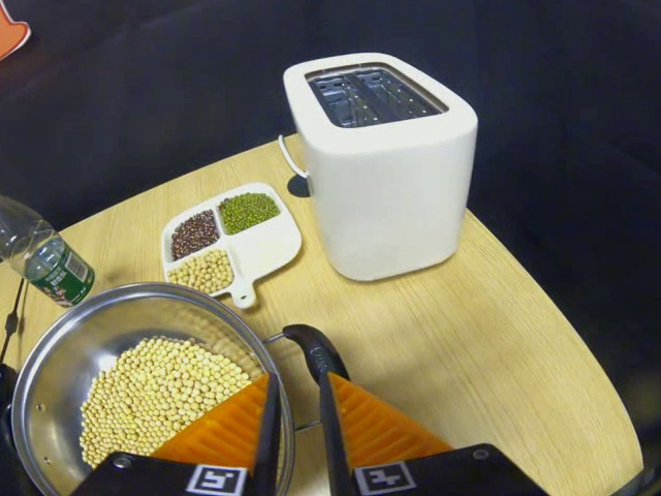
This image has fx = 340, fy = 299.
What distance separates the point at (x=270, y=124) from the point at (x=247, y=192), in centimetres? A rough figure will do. 23 centimetres
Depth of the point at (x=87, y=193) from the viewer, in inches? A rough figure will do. 20 inches
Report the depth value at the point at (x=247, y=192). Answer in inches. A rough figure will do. 16 inches
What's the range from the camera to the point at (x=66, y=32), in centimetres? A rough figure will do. 27 centimetres
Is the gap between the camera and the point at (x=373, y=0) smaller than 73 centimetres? yes
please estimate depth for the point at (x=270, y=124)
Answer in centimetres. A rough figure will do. 56 centimetres
